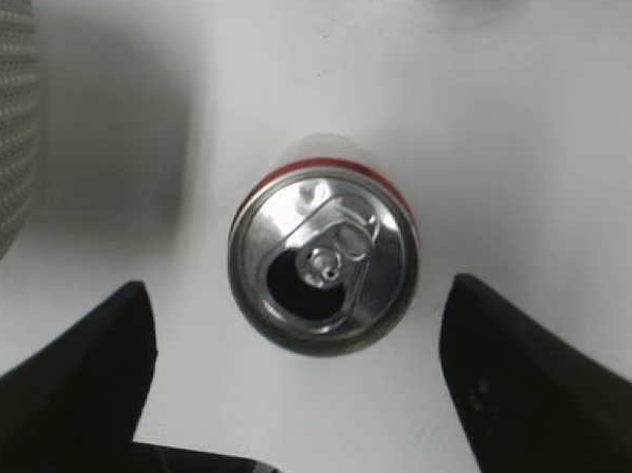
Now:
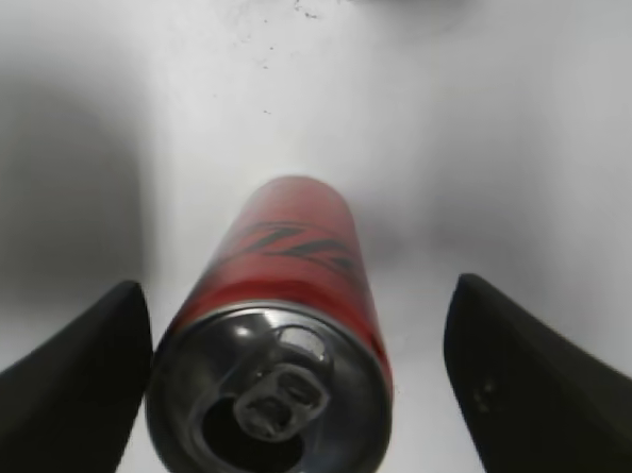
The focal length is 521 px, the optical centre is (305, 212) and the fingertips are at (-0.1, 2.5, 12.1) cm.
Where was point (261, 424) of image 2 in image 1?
[315, 272]
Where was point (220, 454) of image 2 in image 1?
[278, 300]
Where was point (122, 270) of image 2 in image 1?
[161, 204]
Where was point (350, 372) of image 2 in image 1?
[391, 236]
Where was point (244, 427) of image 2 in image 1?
[301, 275]
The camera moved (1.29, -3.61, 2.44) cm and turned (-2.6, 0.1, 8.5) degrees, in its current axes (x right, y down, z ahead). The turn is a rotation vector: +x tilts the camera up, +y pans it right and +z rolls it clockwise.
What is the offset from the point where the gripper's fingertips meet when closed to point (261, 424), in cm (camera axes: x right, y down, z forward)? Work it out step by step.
Same point in image 1: (315, 272)
Lens distortion: small
Corrected for the turn = (315, 272) rotated by (2.6, -0.1, -8.5) degrees = (321, 246)
Parallax in y = 246 - 424 = -178 px
Pixels from centre = 246 - 212 = 34 px
Depth = (focal length × move down - pixels from centre × move ahead) / parallax = (521 × (-3.61) - 34 × 2.44) / (-178) = (-1880.81 - 82.96) / (-178) = -1963.77 / (-178) = 11.0 cm
Right of the camera = (x - centre x) × depth / focal length = (261 - 305) × 11.0 / 521 = -0.9 cm
Down from the camera = (y - centre y) × depth / focal length = (424 - 212) × 11.0 / 521 = 4.5 cm
From the fingertips = (right, down, depth) - fingertips = (-0.9, 4.5, 11.0) - (-0.1, 2.5, 12.1) = (-0.8, 2.0, -1.1) cm
Is that point where the fingertips would close? maybe
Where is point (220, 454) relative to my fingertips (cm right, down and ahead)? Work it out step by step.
Same point in image 1: (278, 300)
Lens distortion: small
Corrected for the turn = (278, 300) rotated by (2.6, -0.1, -8.5) degrees = (289, 279)
Parallax in y = 279 - 454 = -175 px
Pixels from centre = 279 - 212 = 67 px
Depth = (focal length × move down - pixels from centre × move ahead) / parallax = (521 × (-3.61) - 67 × 2.44) / (-175) = (-1880.81 - 163.48) / (-175) = -2044.29 / (-175) = 11.7 cm
Right of the camera = (x - centre x) × depth / focal length = (220 - 305) × 11.7 / 521 = -1.9 cm
Down from the camera = (y - centre y) × depth / focal length = (454 - 212) × 11.7 / 521 = 5.4 cm
From the fingertips = (right, down, depth) - fingertips = (-1.9, 5.4, 11.7) - (-0.1, 2.5, 12.1) = (-1.8, 2.9, -0.4) cm
Is that point where the fingertips would close? no
